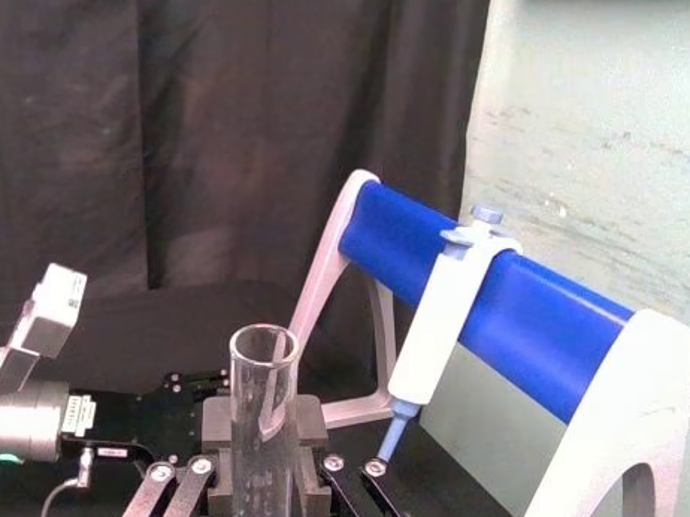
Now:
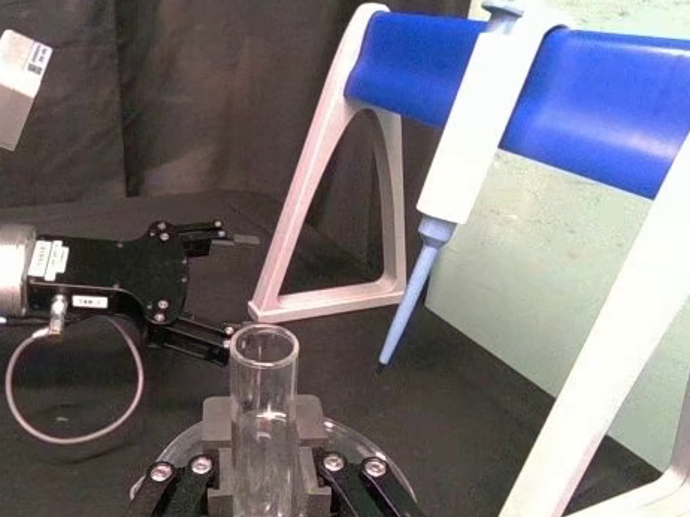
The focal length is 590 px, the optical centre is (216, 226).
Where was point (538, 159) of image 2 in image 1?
[487, 361]
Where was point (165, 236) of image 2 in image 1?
[177, 388]
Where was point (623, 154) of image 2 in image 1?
[547, 380]
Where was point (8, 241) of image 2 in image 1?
[46, 403]
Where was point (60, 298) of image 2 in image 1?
[87, 450]
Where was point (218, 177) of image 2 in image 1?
[235, 267]
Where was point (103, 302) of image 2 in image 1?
[123, 453]
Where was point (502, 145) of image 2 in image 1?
[460, 341]
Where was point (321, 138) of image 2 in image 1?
[320, 279]
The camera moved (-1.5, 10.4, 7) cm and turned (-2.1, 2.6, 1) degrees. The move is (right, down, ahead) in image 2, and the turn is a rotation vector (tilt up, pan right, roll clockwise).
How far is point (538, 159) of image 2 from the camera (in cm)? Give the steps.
Same point in image 1: (487, 361)
Lens distortion: small
Corrected for the turn = (487, 361) rotated by (2.1, -2.6, -1) degrees = (455, 332)
Shift in y = 332 − 159 = 173 px
Pixels from centre = 332 − 226 = 106 px
Depth = (focal length × move down − pixels from centre × move ahead) ÷ shift = (590 × 10.4 − 106 × 7) ÷ 173 = (6136 − 742) ÷ 173 = 5394 ÷ 173 = 31.2 cm
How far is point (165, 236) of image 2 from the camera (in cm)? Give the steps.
Same point in image 1: (177, 388)
Lens distortion: small
Corrected for the turn = (177, 388) rotated by (2.1, -2.6, -1) degrees = (153, 366)
Shift in y = 366 − 236 = 130 px
Pixels from centre = 366 − 226 = 140 px
Depth = (focal length × move down − pixels from centre × move ahead) ÷ shift = (590 × 10.4 − 140 × 7) ÷ 130 = (6136 − 980) ÷ 130 = 5156 ÷ 130 = 39.7 cm
